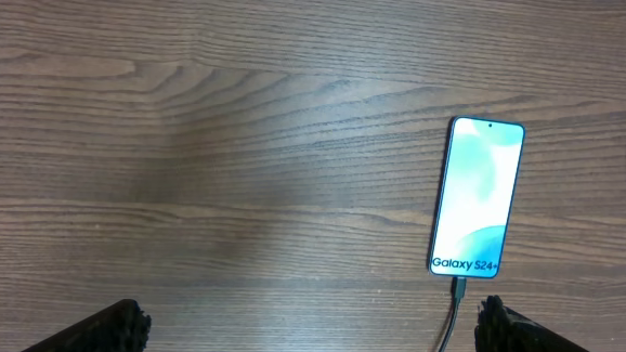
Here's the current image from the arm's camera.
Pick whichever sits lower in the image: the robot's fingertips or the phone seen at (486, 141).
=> The robot's fingertips.
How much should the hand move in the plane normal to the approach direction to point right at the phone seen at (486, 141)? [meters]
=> 0.164 meters right and 0.029 meters down.
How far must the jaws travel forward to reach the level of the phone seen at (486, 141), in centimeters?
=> 25.5 centimeters.
